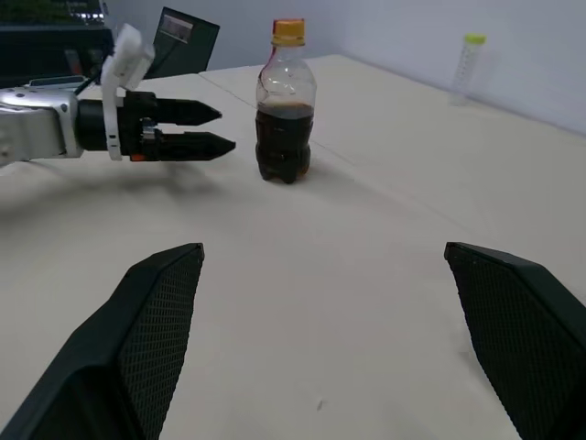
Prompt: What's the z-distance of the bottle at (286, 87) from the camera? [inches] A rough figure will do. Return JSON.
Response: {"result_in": 14}

